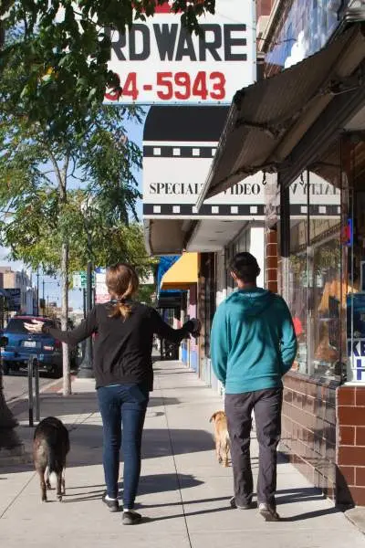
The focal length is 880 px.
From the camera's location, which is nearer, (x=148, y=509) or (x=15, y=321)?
(x=148, y=509)

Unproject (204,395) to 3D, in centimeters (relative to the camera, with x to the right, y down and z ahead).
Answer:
(46, 248, 1797)

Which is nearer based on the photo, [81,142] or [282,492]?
[282,492]

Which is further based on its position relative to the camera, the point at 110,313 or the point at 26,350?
the point at 26,350

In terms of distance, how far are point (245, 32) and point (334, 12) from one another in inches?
126

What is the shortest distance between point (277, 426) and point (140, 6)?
379cm

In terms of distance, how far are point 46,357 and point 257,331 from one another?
65.8 feet

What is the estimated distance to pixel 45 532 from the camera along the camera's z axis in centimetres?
605

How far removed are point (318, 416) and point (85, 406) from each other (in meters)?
9.32

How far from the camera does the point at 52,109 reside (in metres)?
7.38

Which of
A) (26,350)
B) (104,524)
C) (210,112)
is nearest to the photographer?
(104,524)

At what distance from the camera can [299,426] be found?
26.5ft

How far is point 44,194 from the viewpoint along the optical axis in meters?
18.5

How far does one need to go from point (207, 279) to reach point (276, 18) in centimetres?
1255

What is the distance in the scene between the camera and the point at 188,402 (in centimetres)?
1647

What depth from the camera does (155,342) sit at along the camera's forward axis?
6881 cm

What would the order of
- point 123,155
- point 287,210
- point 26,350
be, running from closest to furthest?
point 287,210, point 123,155, point 26,350

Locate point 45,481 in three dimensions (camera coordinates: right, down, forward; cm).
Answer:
(-111, 168, 712)

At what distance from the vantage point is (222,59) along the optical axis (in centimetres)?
924

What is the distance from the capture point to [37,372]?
13.2 metres

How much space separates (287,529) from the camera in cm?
605

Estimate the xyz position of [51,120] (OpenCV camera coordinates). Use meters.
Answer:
(-1.12, -1.32, 7.57)

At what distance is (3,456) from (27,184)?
9.96 meters
